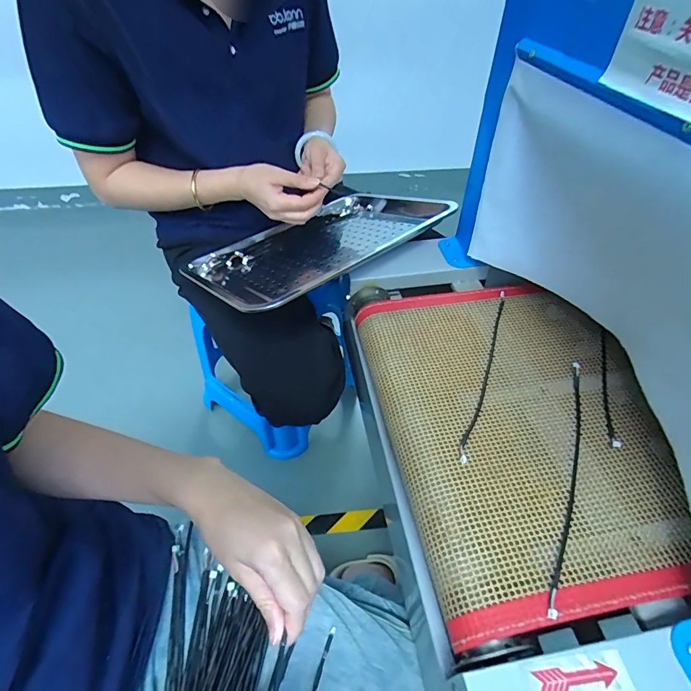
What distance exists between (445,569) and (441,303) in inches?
13.57

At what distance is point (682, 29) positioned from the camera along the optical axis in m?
0.269

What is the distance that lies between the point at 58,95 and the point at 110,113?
0.210ft

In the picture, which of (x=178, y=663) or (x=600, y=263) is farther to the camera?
(x=600, y=263)

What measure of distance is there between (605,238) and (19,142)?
2143 millimetres

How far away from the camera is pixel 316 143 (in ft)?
2.248

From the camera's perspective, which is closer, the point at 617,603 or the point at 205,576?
the point at 617,603

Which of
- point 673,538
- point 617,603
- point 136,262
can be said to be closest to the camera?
point 617,603

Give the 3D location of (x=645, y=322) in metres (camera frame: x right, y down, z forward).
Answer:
(0.297, -0.023, 0.400)

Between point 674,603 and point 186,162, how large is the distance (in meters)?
0.781

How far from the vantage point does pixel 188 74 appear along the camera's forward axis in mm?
581

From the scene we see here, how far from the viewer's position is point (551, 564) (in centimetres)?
34.0

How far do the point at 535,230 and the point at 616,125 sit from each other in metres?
0.172

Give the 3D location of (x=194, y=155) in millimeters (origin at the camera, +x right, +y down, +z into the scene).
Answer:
(-231, -291, 621)

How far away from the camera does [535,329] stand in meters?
0.531

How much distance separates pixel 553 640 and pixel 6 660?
363 mm

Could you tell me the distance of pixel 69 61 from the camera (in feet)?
1.715

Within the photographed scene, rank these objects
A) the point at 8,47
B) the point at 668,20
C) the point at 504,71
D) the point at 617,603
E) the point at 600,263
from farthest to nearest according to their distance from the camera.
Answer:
1. the point at 8,47
2. the point at 504,71
3. the point at 600,263
4. the point at 617,603
5. the point at 668,20

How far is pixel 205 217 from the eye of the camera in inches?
28.15

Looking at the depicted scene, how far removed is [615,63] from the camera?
33.9cm

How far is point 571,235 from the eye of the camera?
0.457 m

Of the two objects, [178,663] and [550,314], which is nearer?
[178,663]

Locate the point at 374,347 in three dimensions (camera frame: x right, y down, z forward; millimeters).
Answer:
(37, 2, 531)
